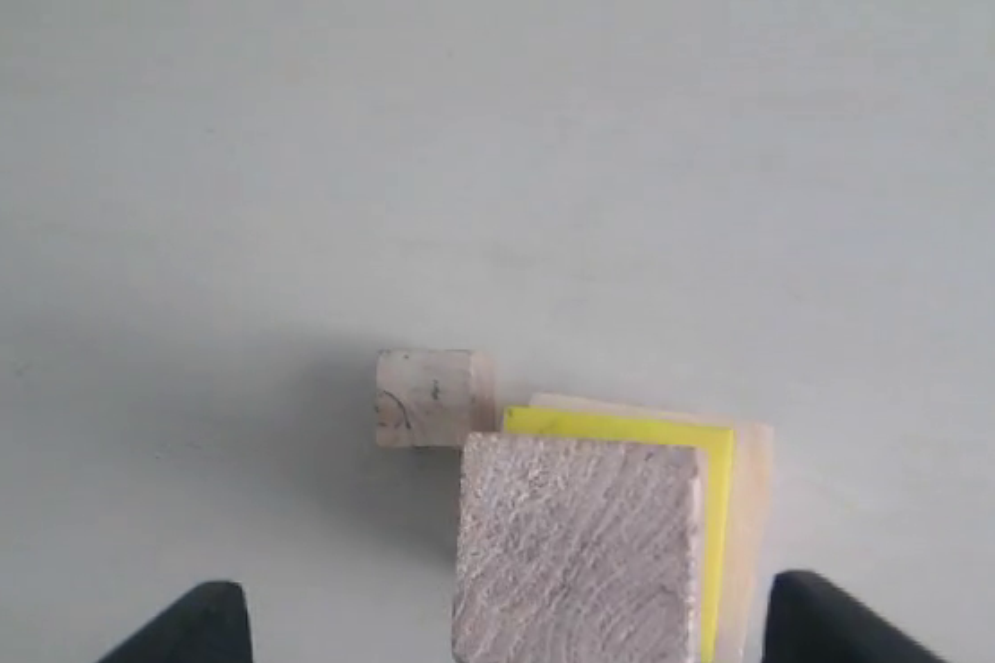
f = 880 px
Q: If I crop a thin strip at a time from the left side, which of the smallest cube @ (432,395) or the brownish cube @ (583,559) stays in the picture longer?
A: The brownish cube
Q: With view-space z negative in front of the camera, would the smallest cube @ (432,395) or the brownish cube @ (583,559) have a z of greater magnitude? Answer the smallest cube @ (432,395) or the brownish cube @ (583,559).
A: The smallest cube
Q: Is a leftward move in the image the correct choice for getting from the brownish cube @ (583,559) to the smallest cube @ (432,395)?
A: Yes
